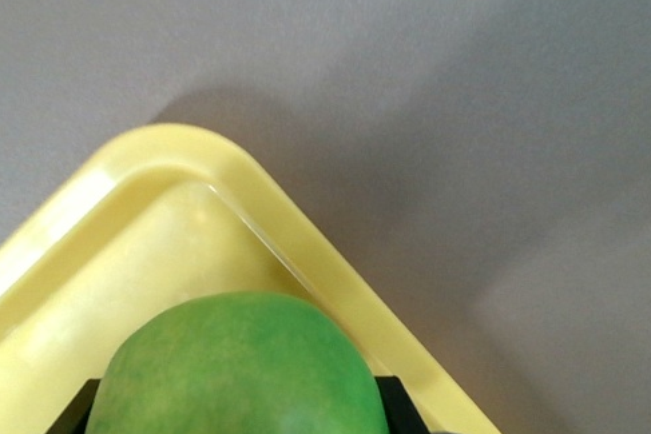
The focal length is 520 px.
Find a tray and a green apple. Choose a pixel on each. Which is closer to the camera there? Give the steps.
Tray: at (170, 218), depth ≈ 19.0 cm
Green apple: at (238, 411), depth ≈ 11.2 cm
Depths: 11.2 < 19.0
Closer to the camera: green apple
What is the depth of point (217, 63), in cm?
18.1
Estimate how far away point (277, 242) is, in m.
0.162
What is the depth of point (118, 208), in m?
0.172
